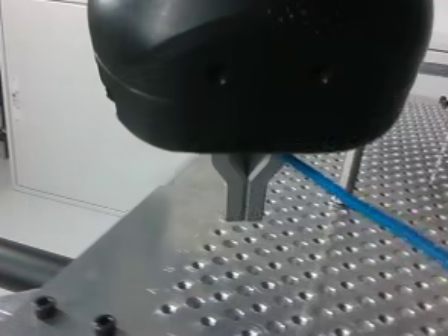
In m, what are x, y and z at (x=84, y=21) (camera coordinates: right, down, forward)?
(-0.415, -0.432, 1.381)

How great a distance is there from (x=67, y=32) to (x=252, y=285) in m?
1.352

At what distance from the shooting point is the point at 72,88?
1482mm

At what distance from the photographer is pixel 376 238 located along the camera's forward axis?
0.305 meters

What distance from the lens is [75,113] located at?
59.55 inches

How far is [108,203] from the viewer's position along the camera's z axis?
1607mm

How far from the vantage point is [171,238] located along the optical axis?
0.906 ft

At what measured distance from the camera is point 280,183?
1.227 feet

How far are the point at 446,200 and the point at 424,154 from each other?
0.372ft

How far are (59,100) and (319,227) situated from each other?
4.481 ft

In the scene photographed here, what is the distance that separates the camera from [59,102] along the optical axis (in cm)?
151.5

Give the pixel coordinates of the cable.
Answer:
(408, 235)

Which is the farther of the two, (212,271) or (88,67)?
(88,67)

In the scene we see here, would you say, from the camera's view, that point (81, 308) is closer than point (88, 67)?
Yes

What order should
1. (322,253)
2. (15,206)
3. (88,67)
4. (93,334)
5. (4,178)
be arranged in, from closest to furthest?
(93,334), (322,253), (88,67), (15,206), (4,178)

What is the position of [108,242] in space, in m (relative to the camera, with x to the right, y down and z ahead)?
(-0.067, 0.043, 0.264)

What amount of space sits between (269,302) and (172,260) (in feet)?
0.194

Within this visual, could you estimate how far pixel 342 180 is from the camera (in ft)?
1.137
